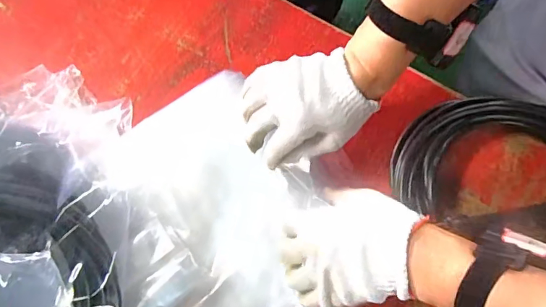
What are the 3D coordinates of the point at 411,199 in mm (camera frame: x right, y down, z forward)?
(166, 54, 526)

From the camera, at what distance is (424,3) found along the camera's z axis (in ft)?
1.27

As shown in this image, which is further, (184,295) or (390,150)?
(390,150)

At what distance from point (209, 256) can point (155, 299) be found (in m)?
0.08

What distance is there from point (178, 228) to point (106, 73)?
24.2cm

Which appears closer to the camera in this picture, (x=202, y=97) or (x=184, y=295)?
(x=184, y=295)

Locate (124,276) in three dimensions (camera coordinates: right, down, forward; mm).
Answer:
(-167, 138, 483)

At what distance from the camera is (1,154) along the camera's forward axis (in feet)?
1.42

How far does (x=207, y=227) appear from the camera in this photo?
0.53 m

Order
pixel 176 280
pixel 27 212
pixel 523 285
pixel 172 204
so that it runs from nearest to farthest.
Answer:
1. pixel 523 285
2. pixel 27 212
3. pixel 176 280
4. pixel 172 204

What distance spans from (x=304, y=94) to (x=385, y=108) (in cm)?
16.1

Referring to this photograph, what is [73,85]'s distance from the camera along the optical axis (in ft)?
1.85

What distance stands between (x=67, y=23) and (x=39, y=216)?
1.052ft

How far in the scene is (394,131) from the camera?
558 millimetres

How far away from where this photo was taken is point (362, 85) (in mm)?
444

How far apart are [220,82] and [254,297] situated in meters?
0.27

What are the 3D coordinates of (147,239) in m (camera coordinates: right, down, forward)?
(-0.146, 0.100, 0.499)

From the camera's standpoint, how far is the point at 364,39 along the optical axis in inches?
17.12

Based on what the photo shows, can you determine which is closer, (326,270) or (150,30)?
(326,270)

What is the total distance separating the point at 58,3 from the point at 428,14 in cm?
51.0

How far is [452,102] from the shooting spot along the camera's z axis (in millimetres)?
535

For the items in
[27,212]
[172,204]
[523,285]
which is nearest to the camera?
[523,285]

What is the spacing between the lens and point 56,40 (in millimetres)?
597
